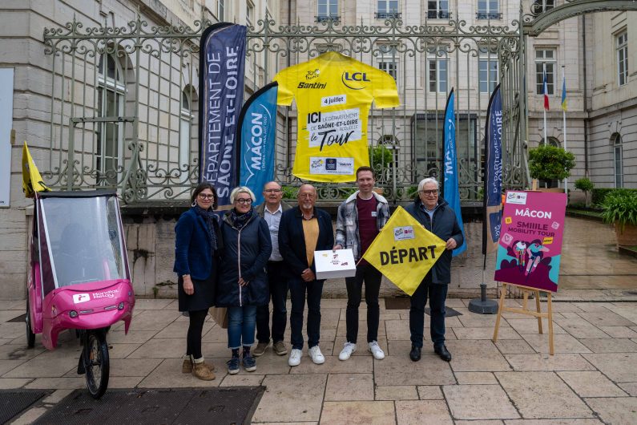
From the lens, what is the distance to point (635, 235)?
12.2 m

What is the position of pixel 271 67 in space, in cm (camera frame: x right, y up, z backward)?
(-176, 539, -1611)

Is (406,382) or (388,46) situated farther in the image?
(388,46)

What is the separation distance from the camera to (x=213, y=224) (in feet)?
14.1

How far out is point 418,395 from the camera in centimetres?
384

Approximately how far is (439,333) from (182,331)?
333cm

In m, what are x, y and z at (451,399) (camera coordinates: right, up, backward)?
(1.15, -1.62, -3.74)

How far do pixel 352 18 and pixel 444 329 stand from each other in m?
22.8

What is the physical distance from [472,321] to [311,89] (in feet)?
13.5

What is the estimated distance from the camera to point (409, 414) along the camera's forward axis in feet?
11.5

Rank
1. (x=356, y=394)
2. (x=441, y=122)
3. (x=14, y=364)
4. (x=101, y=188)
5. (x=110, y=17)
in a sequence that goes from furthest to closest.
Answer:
(x=441, y=122) → (x=110, y=17) → (x=101, y=188) → (x=14, y=364) → (x=356, y=394)

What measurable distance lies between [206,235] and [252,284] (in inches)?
26.4

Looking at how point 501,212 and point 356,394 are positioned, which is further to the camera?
point 501,212

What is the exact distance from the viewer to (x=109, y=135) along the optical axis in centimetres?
916

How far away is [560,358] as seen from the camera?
4.61 m

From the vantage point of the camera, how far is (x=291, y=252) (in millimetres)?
4516

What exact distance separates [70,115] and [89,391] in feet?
18.0

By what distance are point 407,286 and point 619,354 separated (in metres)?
2.43

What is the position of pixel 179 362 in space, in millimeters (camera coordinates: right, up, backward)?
(-1514, -1640, -4723)

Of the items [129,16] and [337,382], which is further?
[129,16]

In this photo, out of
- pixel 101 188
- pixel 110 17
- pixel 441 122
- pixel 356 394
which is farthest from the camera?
pixel 441 122

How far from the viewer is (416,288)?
4.66 meters

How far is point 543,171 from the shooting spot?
22.3 metres
